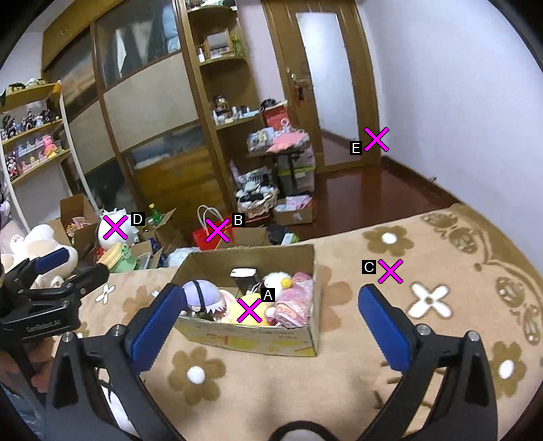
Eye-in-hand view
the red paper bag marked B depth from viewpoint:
36.8 inches
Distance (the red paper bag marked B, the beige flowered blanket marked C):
29.7 inches
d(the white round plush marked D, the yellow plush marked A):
36.0 inches
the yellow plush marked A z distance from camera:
11.7 inches
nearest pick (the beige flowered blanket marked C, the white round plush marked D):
the beige flowered blanket
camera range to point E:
71.8 inches
